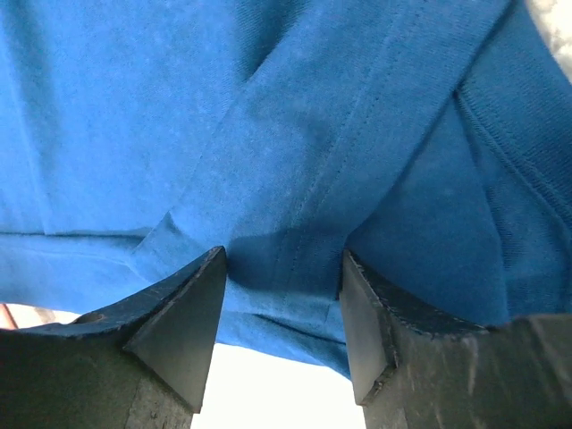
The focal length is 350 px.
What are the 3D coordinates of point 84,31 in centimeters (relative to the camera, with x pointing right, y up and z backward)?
(-11.2, 9.7, -18.6)

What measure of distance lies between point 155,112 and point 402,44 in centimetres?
12.8

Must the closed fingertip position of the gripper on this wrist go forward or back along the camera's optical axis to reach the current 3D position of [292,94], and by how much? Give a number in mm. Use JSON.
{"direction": "back", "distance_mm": 21}

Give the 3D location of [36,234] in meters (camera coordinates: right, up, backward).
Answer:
(-0.243, -0.021, -0.328)

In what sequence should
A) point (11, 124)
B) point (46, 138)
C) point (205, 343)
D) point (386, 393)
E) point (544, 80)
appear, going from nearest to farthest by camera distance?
point (386, 393), point (544, 80), point (205, 343), point (46, 138), point (11, 124)

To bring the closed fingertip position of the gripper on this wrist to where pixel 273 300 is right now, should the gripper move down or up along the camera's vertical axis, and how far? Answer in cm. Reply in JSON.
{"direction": "down", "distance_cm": 2.0}

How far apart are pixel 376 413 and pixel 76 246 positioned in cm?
27.4

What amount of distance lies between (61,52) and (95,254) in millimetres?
138

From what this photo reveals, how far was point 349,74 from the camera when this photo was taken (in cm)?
11.9

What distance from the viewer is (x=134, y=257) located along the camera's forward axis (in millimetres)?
200

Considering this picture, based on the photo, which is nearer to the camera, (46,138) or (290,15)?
(290,15)

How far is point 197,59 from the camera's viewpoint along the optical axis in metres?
0.15

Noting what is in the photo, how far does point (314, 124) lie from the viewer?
12.7 cm

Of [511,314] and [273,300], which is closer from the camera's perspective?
[511,314]

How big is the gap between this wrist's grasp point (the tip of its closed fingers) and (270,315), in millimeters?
38

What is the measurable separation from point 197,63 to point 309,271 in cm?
10.3

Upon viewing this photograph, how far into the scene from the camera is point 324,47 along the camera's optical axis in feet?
0.39

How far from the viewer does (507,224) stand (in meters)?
0.11

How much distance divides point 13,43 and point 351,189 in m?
0.22

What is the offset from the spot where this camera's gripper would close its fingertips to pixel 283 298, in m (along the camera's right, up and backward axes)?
(0.001, -0.019, -0.002)

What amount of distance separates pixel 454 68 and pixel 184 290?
0.10m

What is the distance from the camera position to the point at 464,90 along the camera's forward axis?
0.11 meters

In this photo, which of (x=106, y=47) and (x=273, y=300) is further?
(x=106, y=47)

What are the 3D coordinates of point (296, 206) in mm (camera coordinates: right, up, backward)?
(1, 2, -137)

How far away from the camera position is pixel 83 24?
0.18 m

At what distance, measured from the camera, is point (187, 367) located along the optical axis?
0.10 m

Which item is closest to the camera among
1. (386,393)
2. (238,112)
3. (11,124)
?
(386,393)
